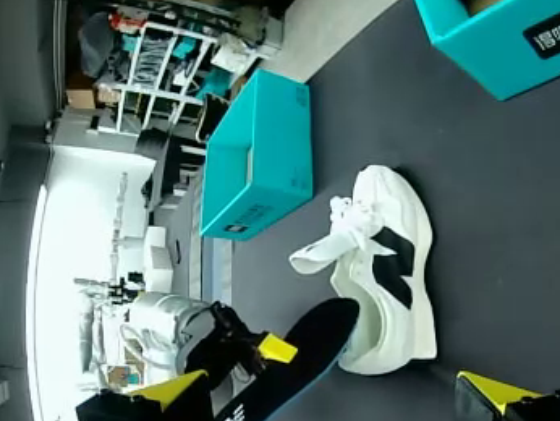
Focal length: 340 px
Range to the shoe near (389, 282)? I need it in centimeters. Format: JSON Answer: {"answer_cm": 37.7}
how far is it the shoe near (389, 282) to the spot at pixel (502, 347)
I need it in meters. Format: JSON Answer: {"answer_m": 0.155}
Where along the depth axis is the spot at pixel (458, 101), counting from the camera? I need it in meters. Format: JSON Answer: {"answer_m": 0.403}
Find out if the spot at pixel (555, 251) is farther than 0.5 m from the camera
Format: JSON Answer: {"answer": false}
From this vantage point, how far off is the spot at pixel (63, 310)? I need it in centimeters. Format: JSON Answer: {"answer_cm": 375.0}
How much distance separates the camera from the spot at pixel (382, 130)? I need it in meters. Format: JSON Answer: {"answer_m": 0.536}
